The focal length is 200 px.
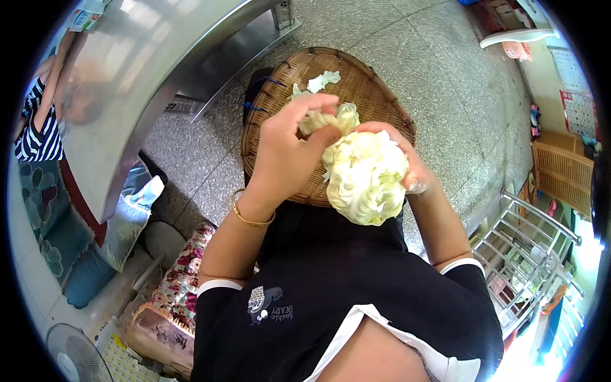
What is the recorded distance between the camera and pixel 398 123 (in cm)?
33.1

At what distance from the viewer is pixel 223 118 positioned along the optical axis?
0.764m

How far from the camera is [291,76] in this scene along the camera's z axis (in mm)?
320

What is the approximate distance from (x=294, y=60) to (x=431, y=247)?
0.425m

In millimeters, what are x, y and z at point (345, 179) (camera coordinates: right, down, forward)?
(36, -19, 195)

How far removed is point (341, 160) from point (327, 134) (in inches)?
1.28

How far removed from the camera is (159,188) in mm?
670

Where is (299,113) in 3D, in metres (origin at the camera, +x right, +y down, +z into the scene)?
(-0.009, -0.081, 0.175)

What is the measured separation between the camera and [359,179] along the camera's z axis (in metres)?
0.186

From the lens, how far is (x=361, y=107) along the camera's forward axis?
1.161 ft

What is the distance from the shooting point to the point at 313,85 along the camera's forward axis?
12.94 inches

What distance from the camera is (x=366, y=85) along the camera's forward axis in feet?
1.053

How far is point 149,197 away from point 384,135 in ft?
2.782

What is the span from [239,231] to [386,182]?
0.186 metres

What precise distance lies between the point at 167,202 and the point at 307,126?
1.012 m

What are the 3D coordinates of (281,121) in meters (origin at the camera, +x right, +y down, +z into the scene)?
(-0.026, -0.072, 0.174)

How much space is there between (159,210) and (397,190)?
117.4 cm

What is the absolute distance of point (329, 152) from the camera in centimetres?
20.6
